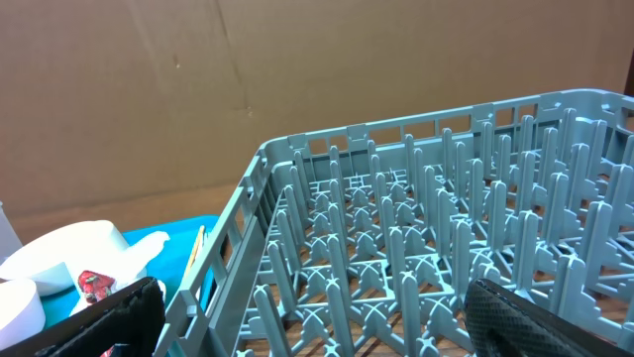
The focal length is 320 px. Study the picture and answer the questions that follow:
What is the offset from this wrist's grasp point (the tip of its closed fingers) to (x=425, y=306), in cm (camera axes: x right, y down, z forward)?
(9.2, 7.2, 17.0)

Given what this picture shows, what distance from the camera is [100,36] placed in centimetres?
54.7

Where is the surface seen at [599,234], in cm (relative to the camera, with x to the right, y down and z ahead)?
(22.2, 4.5, 24.7)

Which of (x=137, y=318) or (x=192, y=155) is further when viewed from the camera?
(x=192, y=155)

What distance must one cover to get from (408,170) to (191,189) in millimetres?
437

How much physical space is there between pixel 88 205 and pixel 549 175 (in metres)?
0.84

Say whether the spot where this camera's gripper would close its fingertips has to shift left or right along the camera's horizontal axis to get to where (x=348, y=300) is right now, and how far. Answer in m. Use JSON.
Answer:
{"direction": "right", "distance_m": 0.031}

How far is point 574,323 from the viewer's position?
237mm

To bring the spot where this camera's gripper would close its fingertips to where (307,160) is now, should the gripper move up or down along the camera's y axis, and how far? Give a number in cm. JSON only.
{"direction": "up", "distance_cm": 6.2}

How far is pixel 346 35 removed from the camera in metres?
0.54

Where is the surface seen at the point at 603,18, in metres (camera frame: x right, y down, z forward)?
(0.467, -0.256, 0.515)

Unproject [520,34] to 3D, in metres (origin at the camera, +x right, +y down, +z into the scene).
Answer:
(0.342, -0.237, 0.527)

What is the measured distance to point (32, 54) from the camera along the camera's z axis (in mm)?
562

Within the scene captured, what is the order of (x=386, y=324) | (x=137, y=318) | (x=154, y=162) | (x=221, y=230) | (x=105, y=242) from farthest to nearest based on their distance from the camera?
(x=154, y=162) → (x=105, y=242) → (x=221, y=230) → (x=386, y=324) → (x=137, y=318)

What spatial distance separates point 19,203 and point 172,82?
0.47m

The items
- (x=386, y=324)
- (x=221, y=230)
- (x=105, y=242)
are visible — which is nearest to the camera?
(x=386, y=324)

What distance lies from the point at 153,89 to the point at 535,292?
627 millimetres

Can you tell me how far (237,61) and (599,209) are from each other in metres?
0.52

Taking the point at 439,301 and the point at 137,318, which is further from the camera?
the point at 439,301

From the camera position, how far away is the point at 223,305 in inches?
10.90

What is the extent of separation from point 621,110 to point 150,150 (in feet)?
2.43

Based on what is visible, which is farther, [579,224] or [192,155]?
[192,155]

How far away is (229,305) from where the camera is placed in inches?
11.30

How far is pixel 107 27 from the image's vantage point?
54.1cm

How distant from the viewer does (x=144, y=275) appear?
368 mm

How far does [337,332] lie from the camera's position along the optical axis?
0.806 feet

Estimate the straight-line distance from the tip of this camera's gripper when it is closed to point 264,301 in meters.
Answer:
0.17
